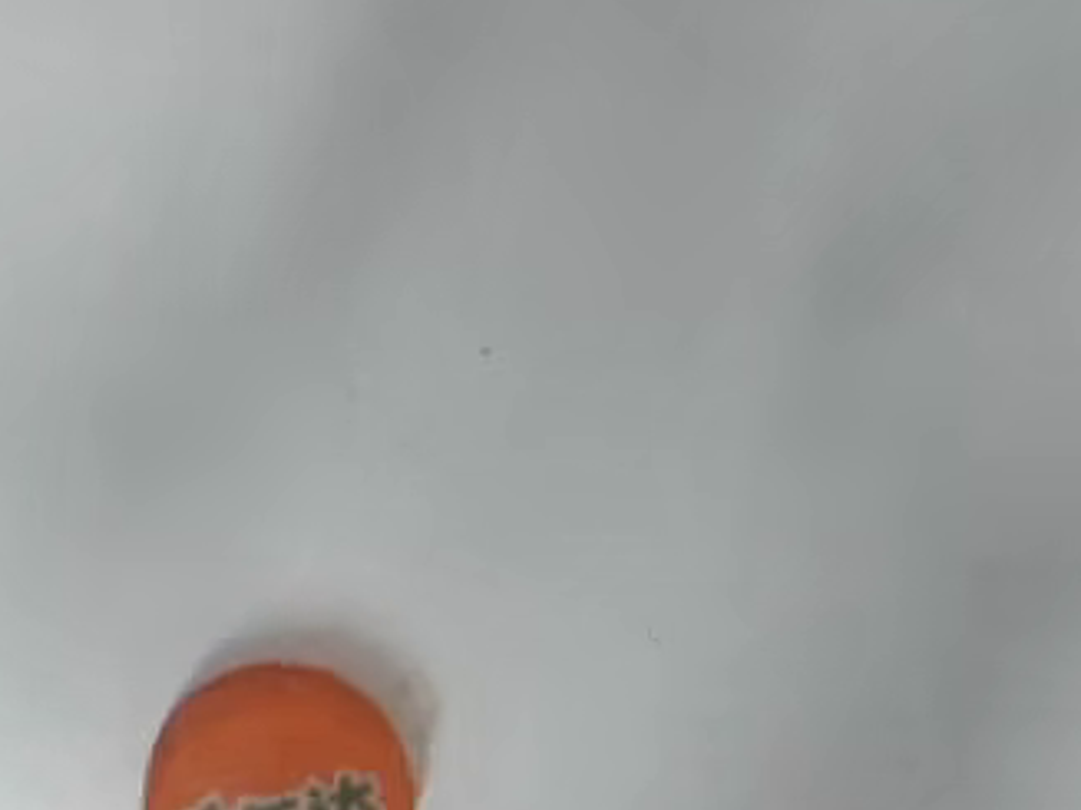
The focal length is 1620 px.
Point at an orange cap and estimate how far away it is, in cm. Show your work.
Pixel: (279, 805)
Endpoints: (147, 806), (414, 806)
Apparent size = 414 − 147 = 267 px
Real size ≈ 2.6 cm
Depth = focal length × real size ÷ apparent size = 1620 × 2.6 ÷ 267 = 15.8 cm
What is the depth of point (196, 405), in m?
0.164
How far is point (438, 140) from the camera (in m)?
0.157
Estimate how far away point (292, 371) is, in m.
0.163
